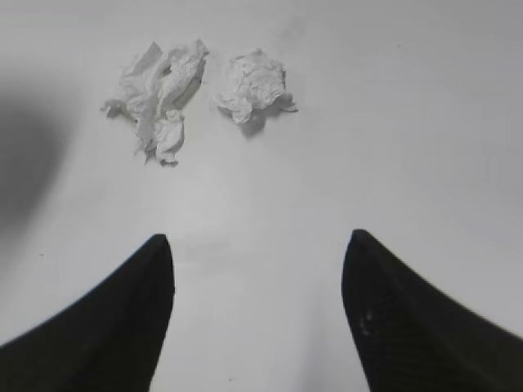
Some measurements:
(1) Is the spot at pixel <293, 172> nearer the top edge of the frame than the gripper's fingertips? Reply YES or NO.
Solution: YES.
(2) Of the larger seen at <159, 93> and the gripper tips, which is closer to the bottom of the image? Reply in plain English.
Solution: The gripper tips are nearer the bottom of the image than the larger seen at <159, 93>.
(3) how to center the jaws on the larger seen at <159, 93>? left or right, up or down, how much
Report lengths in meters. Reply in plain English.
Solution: Translate 0.08 meters left and 0.00 meters up.
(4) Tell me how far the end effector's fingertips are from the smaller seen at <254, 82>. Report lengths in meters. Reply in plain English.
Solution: Estimated at 0.24 meters.
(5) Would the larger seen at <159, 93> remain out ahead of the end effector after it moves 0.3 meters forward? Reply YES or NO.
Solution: NO
